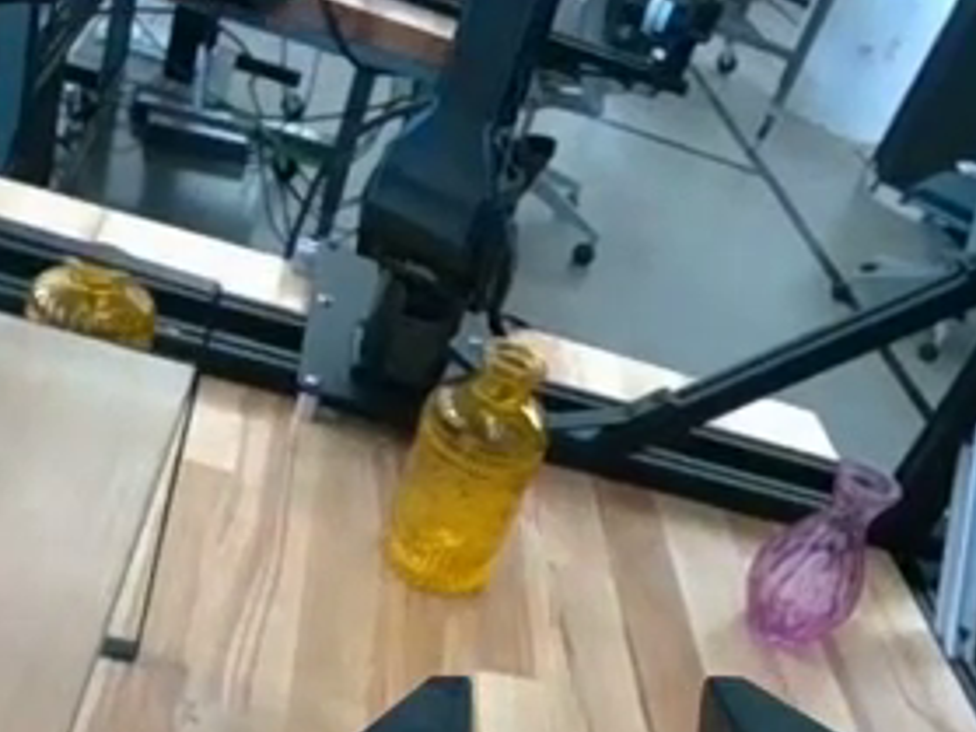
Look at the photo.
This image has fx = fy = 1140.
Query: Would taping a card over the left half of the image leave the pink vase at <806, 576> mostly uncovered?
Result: Yes.
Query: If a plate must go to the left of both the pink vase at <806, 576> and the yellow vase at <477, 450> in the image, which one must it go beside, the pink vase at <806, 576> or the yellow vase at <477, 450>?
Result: The yellow vase.
